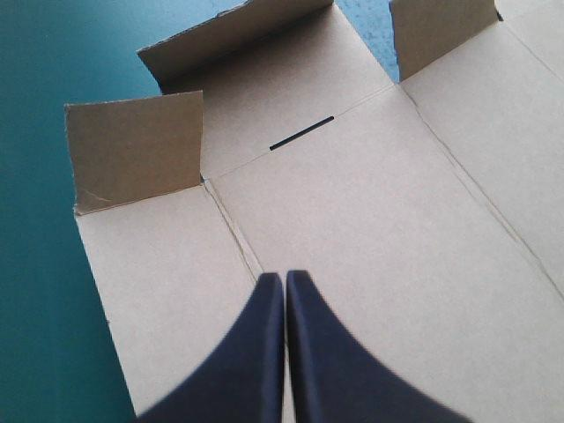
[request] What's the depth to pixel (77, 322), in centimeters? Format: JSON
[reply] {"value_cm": 32.3}
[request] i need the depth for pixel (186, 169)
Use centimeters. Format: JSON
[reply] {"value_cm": 33.2}
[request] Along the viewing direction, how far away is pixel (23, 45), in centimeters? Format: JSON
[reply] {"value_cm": 44.5}
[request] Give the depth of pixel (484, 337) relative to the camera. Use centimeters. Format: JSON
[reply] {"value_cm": 28.7}
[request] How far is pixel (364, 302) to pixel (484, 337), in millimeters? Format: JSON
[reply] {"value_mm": 78}
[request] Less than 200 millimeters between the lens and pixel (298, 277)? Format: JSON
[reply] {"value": true}
